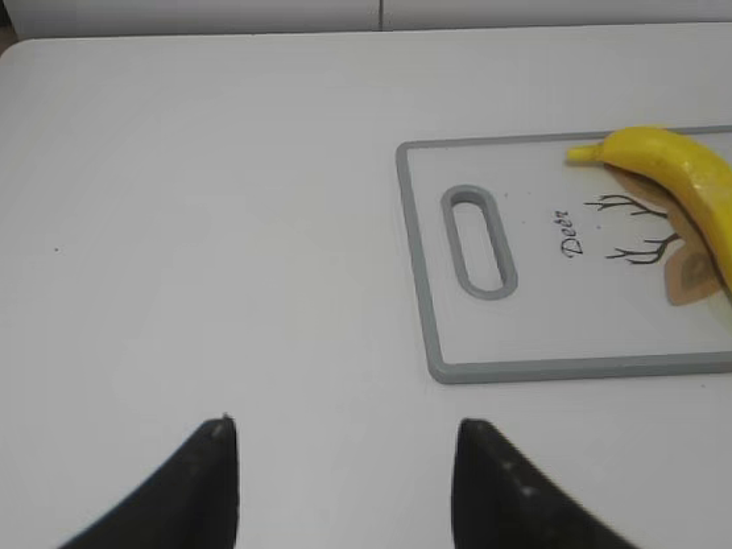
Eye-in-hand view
- how far in front of the tool tip is the cutting board at (557, 269), along the approach
- 0.319 metres
- Determine how far the end effector tips are from the banana at (715, 197).
- 0.416 metres
- Camera view: the cutting board at (557, 269) left or right of the gripper?
- right
